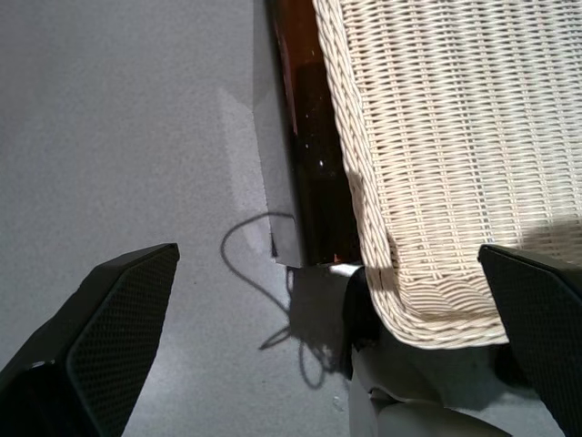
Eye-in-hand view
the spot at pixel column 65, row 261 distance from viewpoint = 63.2 centimeters
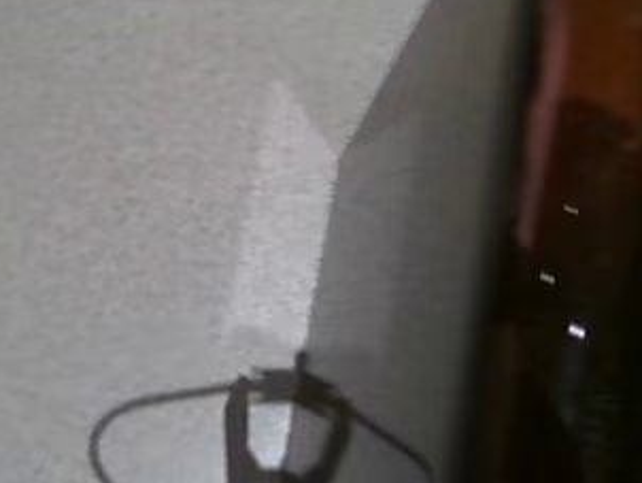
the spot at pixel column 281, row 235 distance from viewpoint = 58.9 centimeters
